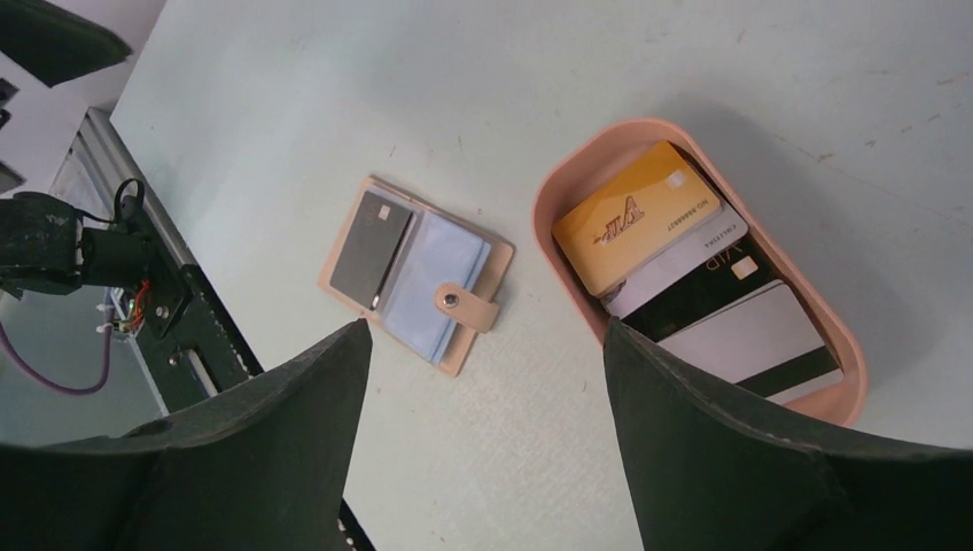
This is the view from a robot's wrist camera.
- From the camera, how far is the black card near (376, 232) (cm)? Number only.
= 39.8
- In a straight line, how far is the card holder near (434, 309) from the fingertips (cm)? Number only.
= 21.3
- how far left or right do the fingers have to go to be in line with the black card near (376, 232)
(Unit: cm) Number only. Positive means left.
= +8.9
